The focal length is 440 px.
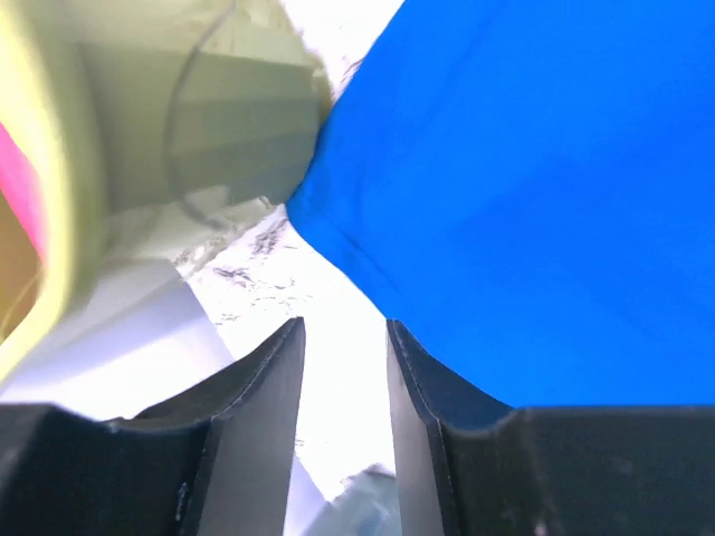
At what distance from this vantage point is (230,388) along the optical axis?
0.284ft

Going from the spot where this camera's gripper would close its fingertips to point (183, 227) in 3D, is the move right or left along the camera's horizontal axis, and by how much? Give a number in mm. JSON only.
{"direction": "left", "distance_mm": 63}

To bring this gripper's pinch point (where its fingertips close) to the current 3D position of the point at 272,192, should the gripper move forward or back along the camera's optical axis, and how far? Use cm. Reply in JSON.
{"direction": "forward", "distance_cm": 7.3}

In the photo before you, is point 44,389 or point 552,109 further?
point 44,389

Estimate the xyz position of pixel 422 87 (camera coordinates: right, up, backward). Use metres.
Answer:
(0.031, 0.092, -0.216)

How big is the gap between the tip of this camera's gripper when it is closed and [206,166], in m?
0.079

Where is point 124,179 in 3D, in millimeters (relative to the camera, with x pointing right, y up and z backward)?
(-70, 28, -130)

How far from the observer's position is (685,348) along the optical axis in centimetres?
20.1

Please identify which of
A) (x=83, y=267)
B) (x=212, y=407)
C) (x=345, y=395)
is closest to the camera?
(x=212, y=407)

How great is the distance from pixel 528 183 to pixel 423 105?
65mm

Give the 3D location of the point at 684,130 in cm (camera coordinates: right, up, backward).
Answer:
(12.9, 5.7, -17.2)

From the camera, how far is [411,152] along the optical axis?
22.9 cm

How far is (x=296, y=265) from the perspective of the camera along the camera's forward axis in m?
0.301

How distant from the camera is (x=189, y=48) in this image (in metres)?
0.149

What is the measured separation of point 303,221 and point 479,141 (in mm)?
108

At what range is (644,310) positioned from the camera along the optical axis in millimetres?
203

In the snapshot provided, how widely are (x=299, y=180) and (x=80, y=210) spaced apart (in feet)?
0.455

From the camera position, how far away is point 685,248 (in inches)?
7.34

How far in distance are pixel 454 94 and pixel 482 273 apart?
3.62 inches

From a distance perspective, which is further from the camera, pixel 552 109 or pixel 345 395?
pixel 345 395

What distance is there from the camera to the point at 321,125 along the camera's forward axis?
0.235 metres

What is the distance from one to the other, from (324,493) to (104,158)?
35.0 centimetres

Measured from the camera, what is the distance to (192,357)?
0.379 meters

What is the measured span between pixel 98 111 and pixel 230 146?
0.058 m

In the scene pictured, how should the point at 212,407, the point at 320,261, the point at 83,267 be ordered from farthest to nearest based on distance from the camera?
the point at 320,261 → the point at 83,267 → the point at 212,407

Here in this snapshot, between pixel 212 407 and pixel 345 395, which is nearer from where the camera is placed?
pixel 212 407

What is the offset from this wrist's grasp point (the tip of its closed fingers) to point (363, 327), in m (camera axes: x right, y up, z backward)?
(0.008, -0.018, -0.144)
